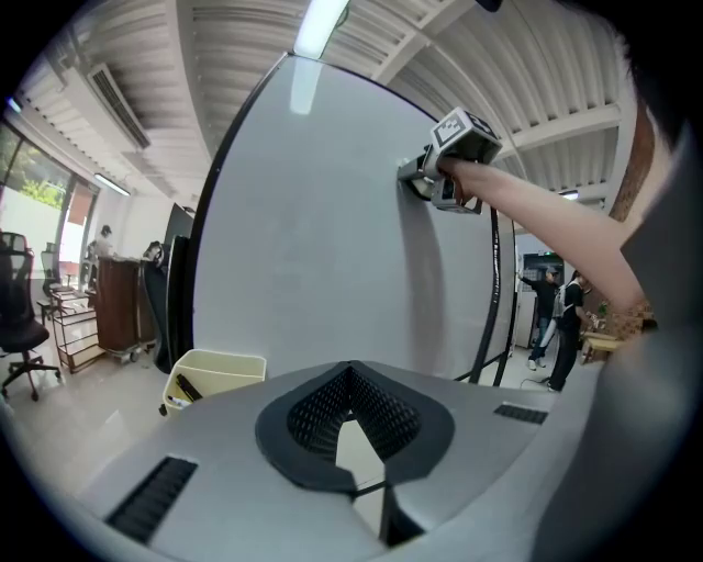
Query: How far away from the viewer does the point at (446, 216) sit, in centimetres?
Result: 38.6 cm
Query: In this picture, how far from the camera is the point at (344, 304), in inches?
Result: 11.0 in
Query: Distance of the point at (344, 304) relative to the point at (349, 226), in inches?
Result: 5.4 in
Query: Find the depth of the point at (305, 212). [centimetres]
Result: 25.4 cm
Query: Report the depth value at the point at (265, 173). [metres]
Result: 0.227 m
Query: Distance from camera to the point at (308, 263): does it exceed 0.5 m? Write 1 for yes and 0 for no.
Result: 0
